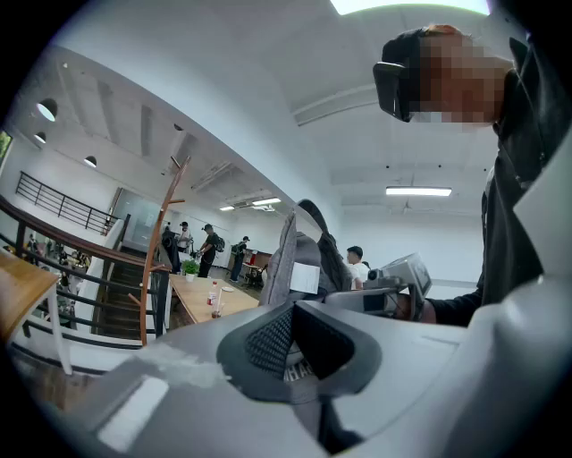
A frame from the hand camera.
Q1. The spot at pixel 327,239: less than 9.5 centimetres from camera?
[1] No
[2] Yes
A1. 1

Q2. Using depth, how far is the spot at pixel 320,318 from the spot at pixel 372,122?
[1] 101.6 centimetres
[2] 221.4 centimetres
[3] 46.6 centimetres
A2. 2

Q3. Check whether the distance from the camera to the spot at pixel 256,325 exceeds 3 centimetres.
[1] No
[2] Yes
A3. 2

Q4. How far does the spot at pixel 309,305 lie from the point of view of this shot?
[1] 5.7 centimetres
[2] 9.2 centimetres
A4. 2

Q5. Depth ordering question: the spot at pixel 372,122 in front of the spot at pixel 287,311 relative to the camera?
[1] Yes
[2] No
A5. 2

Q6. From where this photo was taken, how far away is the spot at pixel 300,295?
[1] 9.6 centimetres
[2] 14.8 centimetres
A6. 2

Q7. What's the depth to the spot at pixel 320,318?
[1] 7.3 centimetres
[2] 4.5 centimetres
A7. 1

